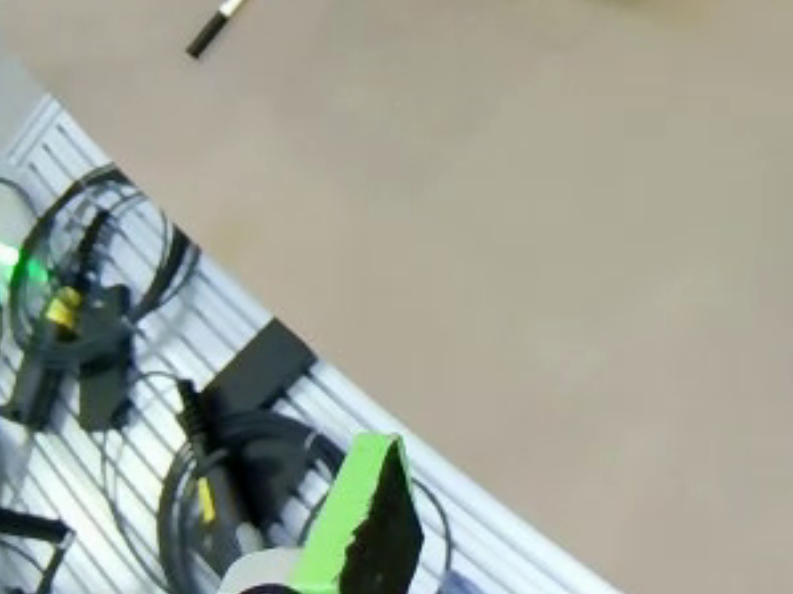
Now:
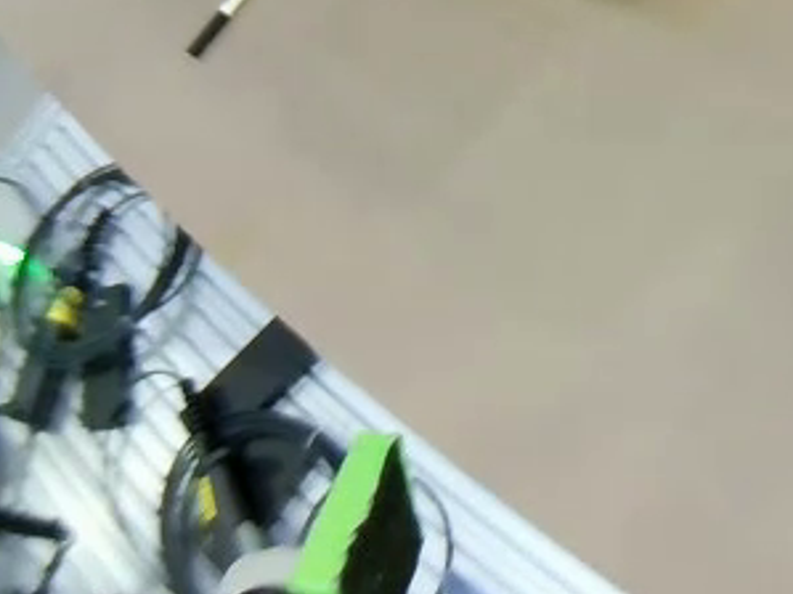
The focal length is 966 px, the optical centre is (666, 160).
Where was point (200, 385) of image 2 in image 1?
[198, 386]
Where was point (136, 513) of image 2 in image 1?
[134, 514]
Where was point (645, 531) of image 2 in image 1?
[645, 533]
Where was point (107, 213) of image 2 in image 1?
[105, 214]
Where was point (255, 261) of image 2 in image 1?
[251, 261]
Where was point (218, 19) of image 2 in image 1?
[217, 20]
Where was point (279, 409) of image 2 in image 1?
[278, 410]
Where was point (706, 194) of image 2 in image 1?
[706, 196]
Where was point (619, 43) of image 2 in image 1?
[619, 44]
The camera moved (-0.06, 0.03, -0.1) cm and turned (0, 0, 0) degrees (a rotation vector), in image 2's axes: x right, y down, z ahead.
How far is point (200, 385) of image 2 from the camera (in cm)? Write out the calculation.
Match in image 1: (198, 386)
Lens distortion: too large to triangulate
Depth by eye ~ 83.8 cm
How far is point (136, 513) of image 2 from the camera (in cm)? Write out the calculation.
Match in image 1: (134, 514)
Lens distortion: too large to triangulate
Depth by eye ~ 78.4 cm
